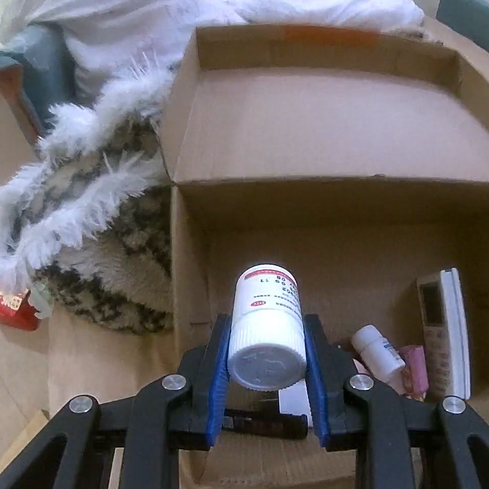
Query: If the image were rotated 90 degrees counterclockwise, would the white remote control at (445, 332) be above or below the white pill bottle at (268, 325)?
1: above 2: below
Result: 1: above
Query: Which way would a fan aimed from the white remote control at (445, 332) at the white pill bottle at (268, 325) push the air, left or right as seen by the camera?
1: right 2: left
Result: 2: left
